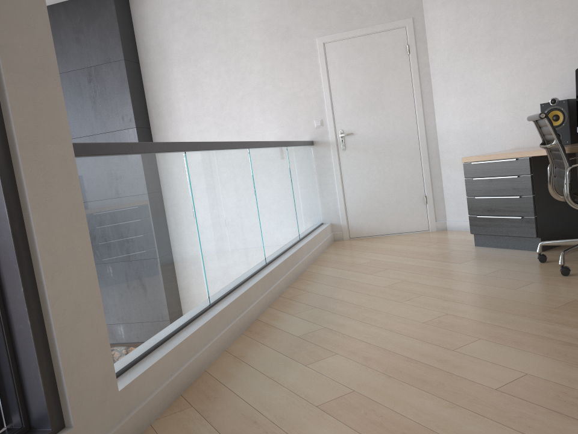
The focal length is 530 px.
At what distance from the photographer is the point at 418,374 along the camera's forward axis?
216cm

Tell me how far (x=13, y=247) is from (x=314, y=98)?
442cm

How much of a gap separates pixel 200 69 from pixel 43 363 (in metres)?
4.78

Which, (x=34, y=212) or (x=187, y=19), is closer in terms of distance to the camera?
(x=34, y=212)

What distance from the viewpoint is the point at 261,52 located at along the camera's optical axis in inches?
225

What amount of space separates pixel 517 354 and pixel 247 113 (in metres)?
4.25

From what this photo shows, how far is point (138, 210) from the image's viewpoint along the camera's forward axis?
7.67ft

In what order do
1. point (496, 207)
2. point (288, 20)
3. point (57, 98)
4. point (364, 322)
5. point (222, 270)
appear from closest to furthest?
1. point (57, 98)
2. point (364, 322)
3. point (222, 270)
4. point (496, 207)
5. point (288, 20)

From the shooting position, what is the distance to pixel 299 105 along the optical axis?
5.69 metres

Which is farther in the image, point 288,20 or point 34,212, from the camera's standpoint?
point 288,20

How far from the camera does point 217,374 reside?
247 centimetres

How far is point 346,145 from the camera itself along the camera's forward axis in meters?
5.62

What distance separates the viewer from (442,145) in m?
5.33

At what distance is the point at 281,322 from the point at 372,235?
275 centimetres

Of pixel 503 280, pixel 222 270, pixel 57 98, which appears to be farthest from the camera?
pixel 503 280

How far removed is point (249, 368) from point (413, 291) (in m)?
1.35

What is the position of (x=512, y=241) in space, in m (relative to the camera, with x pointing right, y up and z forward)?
(1.73, -0.19, 4.15)

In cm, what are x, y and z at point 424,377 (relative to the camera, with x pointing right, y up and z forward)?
(54, -64, 212)

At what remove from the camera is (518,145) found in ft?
15.1

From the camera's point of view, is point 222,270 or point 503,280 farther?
point 503,280

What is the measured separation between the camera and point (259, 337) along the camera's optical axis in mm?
2917

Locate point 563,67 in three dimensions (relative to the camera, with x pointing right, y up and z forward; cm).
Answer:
(211, 115, 413)

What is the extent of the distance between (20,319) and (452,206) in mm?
4499
